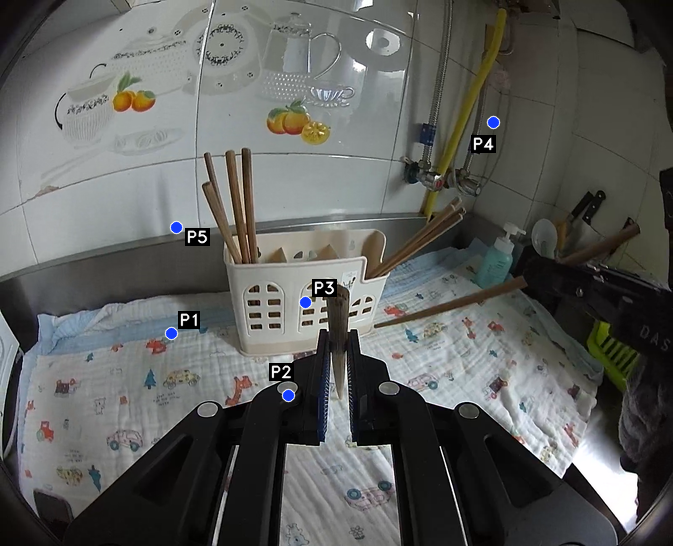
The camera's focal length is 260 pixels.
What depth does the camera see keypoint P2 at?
Approx. 7.5 cm.
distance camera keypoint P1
Approx. 30.6 cm.
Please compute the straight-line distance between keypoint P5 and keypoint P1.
Approx. 15.4 cm.
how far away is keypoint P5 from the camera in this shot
Approx. 32.3 cm.
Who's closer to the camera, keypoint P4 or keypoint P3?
Keypoint P3.
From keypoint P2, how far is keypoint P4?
Approx. 73.0 cm.
